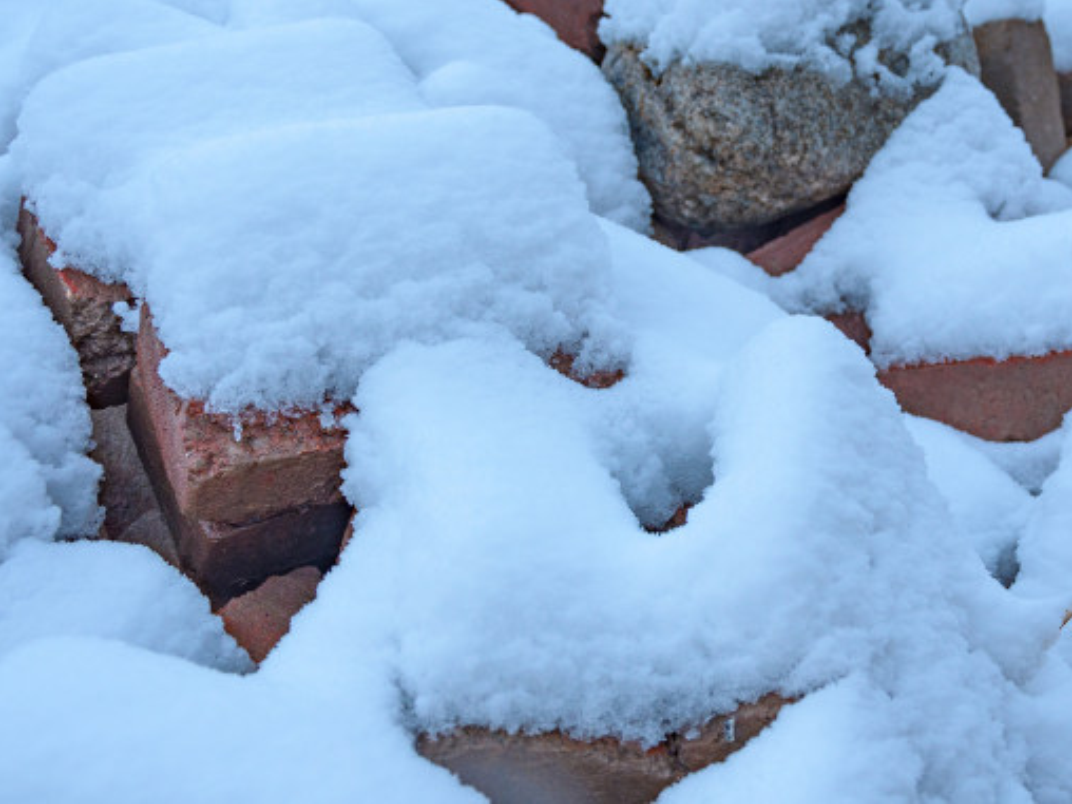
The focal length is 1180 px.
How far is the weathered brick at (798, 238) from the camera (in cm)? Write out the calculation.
Edges: (746, 258), (846, 203)
True span ≈ 19.8 cm
Span in pixels = √((846 − 746)² + (258 − 203)²) = 114 px
Distance = focal length × true span / span in pixels = 1180 × 19.8 / 114 = 204.9 cm
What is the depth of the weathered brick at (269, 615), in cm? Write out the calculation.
Edges: (237, 645), (318, 569)
True span ≈ 11.5 cm
Span in pixels = √((318 − 237)² + (645 − 569)²) = 111 px
Distance = focal length × true span / span in pixels = 1180 × 11.5 / 111 = 122.3 cm
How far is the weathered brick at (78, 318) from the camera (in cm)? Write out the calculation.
Edges: (23, 203), (121, 403)
True span ≈ 27.1 cm
Span in pixels = √((121 − 23)² + (403 − 203)²) = 223 px
Distance = focal length × true span / span in pixels = 1180 × 27.1 / 223 = 143.4 cm
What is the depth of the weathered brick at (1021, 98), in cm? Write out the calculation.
Edges: (1011, 18), (1044, 171)
True span ≈ 31.0 cm
Span in pixels = √((1044 − 1011)² + (171 − 18)²) = 157 px
Distance = focal length × true span / span in pixels = 1180 × 31.0 / 157 = 233.0 cm
